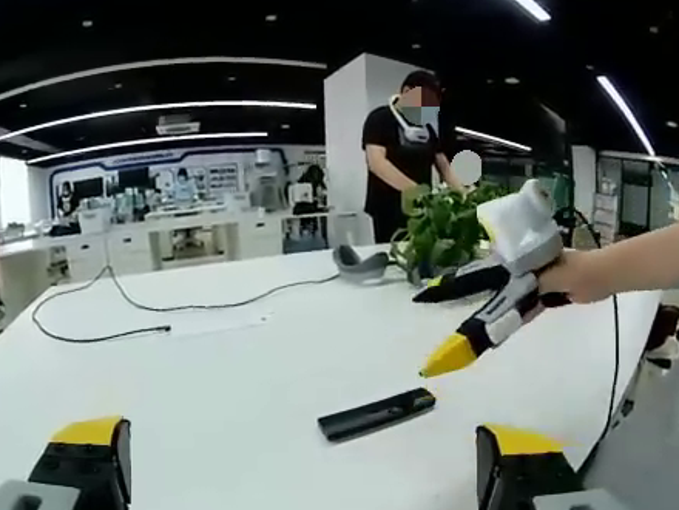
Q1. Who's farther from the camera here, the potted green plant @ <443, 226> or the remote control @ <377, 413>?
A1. the potted green plant

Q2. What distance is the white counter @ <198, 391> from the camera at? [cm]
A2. 39.5 cm

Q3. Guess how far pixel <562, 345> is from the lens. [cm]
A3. 49.0 cm

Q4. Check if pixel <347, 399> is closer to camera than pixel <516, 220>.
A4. no

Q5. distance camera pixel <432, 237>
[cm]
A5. 83.0 cm

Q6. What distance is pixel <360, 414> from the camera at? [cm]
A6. 35.1 cm

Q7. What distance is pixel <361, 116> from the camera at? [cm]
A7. 317.1 cm

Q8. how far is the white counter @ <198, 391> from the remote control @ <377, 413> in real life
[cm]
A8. 24.5 cm

